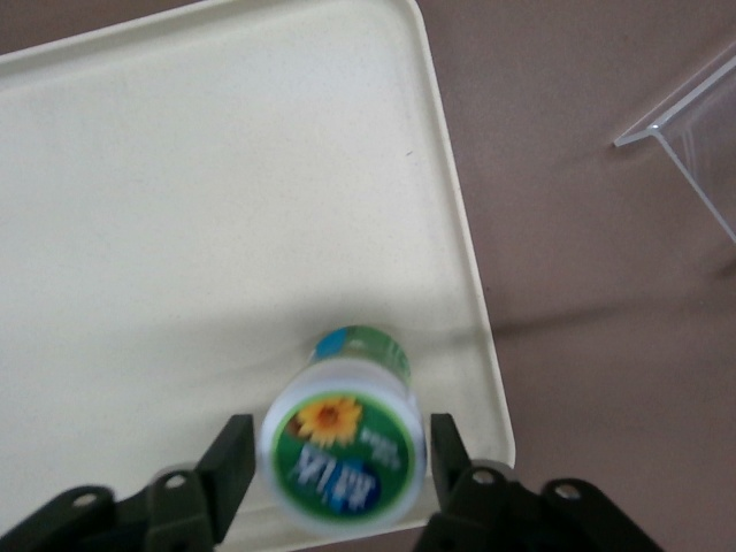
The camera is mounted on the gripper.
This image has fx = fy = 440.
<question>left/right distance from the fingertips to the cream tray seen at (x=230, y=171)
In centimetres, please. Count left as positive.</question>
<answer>6.1</answer>
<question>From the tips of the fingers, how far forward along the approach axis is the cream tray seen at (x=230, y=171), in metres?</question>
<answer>0.077</answer>
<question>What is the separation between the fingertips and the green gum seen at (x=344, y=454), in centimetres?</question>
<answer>2.2</answer>
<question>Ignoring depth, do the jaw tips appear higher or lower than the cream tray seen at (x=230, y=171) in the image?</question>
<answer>lower</answer>
